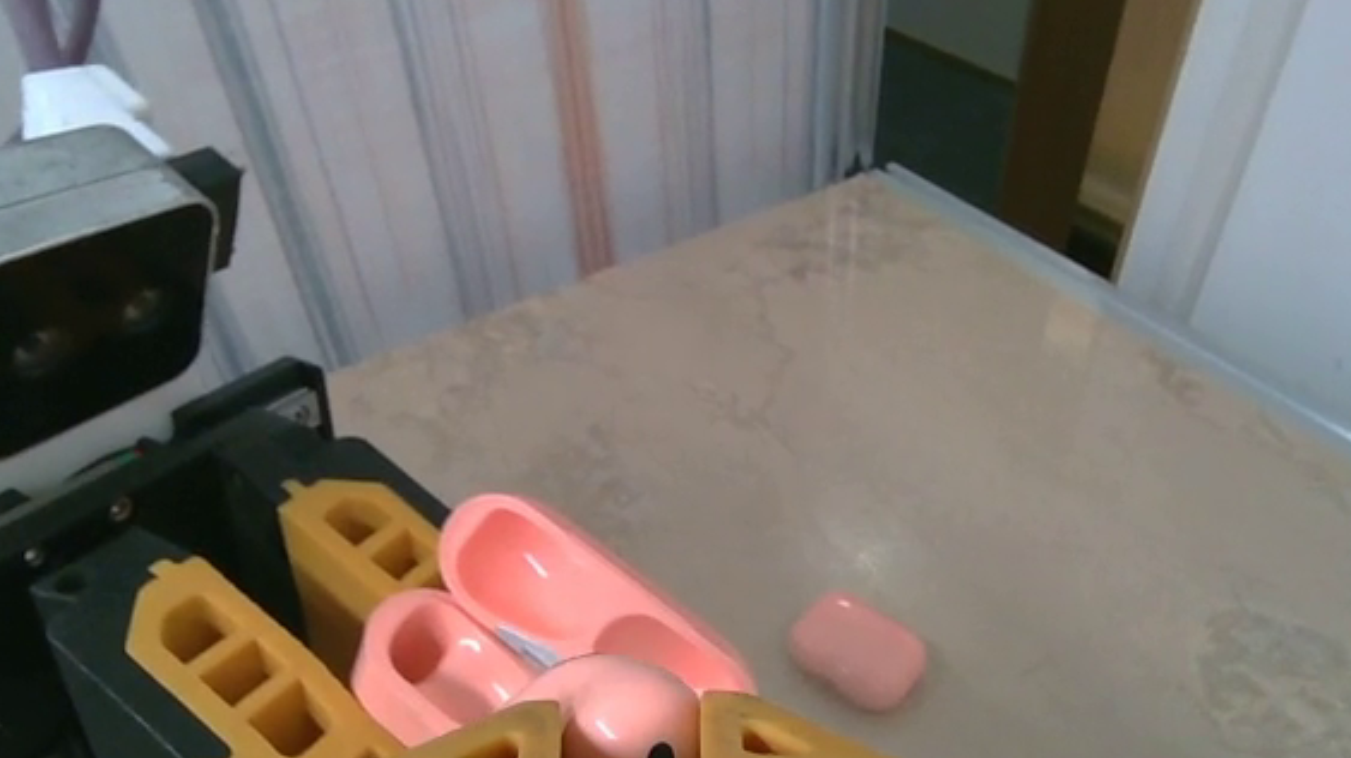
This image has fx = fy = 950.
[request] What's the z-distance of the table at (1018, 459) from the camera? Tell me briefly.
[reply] Around 545 mm.
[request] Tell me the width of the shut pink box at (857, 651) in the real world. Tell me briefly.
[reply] Best guess: 59 mm.
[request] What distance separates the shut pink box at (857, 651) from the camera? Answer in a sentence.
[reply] It's 437 mm away.
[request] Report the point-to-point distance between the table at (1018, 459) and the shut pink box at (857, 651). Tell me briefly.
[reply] Close to 181 mm.
